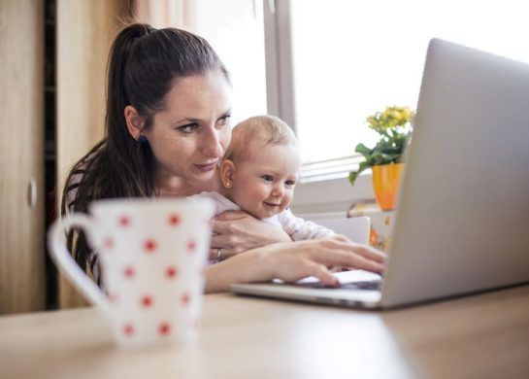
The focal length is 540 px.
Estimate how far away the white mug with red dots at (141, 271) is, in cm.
35.6
